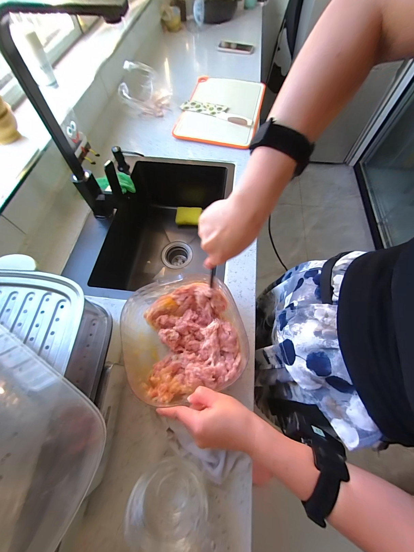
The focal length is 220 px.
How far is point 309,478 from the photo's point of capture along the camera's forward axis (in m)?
0.23

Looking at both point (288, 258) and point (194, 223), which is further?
point (288, 258)

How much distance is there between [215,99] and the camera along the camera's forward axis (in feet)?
2.77

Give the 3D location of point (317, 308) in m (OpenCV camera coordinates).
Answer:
(0.167, 0.049, 0.326)

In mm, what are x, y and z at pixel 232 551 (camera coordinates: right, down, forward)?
(37, 392, 307)

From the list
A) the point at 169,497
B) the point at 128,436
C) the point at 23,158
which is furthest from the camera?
the point at 23,158

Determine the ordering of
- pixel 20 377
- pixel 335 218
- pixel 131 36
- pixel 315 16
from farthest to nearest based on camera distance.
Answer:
pixel 335 218 > pixel 315 16 > pixel 131 36 > pixel 20 377

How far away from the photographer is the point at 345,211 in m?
1.36

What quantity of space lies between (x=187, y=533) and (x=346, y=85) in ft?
1.79

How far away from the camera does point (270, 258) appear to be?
1.21m

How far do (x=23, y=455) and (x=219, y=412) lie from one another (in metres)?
0.20

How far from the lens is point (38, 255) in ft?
1.59

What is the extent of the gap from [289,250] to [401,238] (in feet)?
1.88

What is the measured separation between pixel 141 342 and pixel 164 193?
53.3 centimetres

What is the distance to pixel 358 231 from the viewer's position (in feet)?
4.21

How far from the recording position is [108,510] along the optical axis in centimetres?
32.6

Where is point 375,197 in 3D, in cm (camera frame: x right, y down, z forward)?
(104.5, -48.4, 133.6)

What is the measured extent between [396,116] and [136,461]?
1782mm

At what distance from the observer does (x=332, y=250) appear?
1.28m

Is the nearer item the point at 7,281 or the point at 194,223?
the point at 7,281

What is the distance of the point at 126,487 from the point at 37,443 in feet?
0.73

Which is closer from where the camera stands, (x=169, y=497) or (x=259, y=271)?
(x=169, y=497)

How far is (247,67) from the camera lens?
0.97 m
